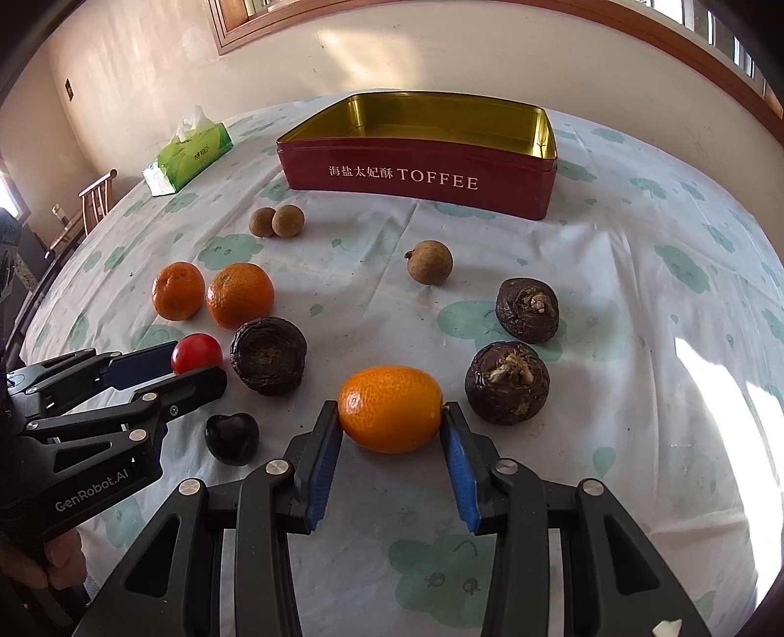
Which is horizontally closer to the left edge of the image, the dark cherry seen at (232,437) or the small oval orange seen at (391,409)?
the dark cherry

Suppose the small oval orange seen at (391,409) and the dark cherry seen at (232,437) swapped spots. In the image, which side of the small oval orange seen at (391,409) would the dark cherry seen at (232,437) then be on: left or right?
right

